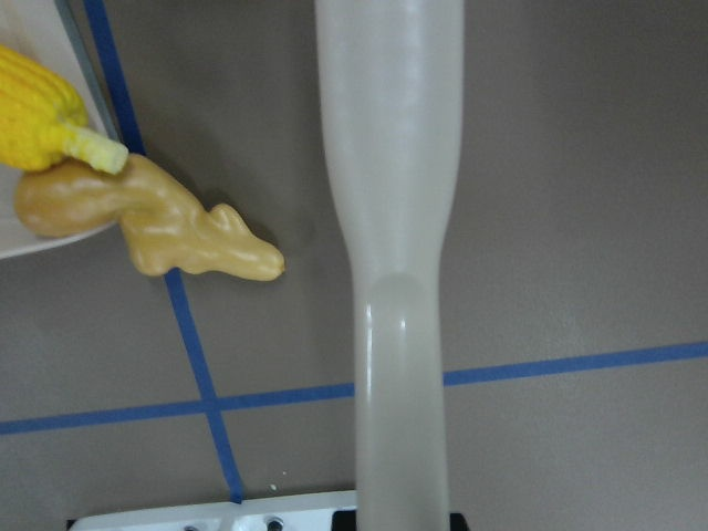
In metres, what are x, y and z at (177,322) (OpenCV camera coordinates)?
(-0.107, 0.035, 0.309)

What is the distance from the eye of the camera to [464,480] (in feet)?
1.118

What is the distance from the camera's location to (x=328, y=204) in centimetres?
27.9

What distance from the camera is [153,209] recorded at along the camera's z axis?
0.833 ft

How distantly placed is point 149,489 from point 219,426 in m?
0.077

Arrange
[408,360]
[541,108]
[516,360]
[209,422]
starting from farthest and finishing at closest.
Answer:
[209,422] > [516,360] > [541,108] > [408,360]

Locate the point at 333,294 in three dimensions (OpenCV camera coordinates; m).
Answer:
(-0.013, 0.018, 0.298)

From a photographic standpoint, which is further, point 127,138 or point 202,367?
point 202,367

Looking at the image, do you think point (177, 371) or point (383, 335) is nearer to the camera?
point (383, 335)

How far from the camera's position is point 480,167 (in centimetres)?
26.9

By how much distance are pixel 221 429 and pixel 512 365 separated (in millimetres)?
190

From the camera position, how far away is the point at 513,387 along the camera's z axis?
12.37 inches

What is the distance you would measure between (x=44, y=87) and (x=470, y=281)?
0.230m

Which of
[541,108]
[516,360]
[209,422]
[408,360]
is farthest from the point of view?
[209,422]

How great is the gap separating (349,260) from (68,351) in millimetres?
187

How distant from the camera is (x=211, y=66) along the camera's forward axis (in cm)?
25.7

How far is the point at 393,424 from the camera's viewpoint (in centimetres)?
11.7

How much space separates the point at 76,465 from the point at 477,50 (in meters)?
0.363

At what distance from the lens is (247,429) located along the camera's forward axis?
1.095 feet

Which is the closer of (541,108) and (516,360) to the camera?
(541,108)

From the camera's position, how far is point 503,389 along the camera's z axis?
0.315m

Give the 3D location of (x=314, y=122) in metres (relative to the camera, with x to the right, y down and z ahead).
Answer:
(-0.021, -0.073, 0.264)

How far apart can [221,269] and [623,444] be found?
27.2 centimetres
